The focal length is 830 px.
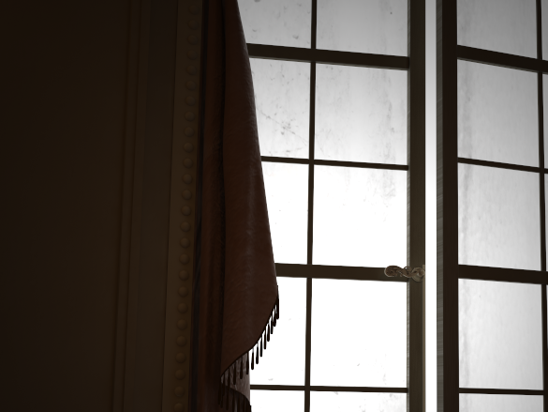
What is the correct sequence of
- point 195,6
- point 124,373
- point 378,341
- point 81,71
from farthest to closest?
1. point 378,341
2. point 195,6
3. point 81,71
4. point 124,373

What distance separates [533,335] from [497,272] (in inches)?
8.0

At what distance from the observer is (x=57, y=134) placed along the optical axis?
1.94 metres

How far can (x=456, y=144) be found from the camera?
7.49 feet

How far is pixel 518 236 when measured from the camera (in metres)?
2.30

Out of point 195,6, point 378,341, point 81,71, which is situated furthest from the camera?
point 378,341

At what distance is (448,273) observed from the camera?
7.19 feet

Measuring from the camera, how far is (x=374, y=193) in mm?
2358

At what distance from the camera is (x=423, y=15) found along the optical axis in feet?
8.14

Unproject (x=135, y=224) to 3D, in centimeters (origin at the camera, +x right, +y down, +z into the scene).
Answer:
(-32, 4, 194)

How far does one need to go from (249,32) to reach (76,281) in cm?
93

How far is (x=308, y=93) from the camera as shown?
2405 millimetres

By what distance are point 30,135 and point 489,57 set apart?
1.27 m

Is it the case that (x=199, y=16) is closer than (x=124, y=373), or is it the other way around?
(x=124, y=373)

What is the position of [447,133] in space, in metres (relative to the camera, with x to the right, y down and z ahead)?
(0.47, -0.20, 2.28)

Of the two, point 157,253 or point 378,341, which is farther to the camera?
point 378,341

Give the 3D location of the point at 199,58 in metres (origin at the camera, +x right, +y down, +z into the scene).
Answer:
(-0.18, -0.36, 2.10)

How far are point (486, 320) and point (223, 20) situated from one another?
1040 millimetres

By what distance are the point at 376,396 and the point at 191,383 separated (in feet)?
1.87

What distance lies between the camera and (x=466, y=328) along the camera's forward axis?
2191 millimetres

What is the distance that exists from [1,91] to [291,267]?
2.80 feet

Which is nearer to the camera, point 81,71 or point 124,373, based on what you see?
point 124,373

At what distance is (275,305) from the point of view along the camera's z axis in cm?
187
